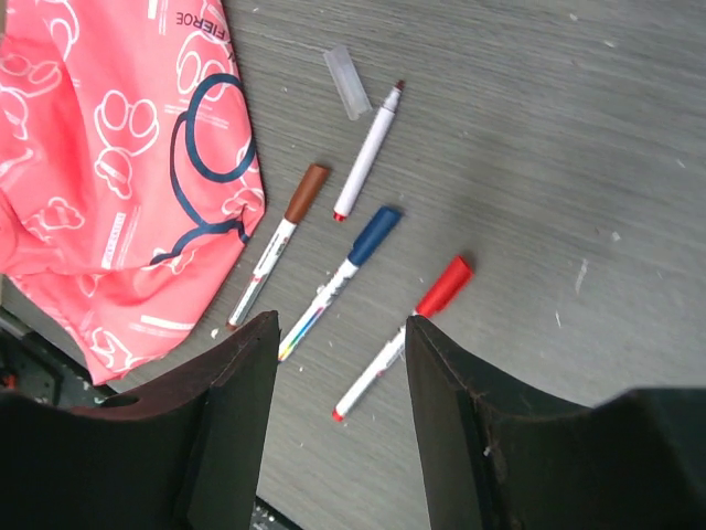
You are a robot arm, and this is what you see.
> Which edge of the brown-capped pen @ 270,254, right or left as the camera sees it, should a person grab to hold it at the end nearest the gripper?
right
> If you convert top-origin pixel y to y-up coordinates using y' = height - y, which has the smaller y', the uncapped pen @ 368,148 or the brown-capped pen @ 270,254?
the brown-capped pen
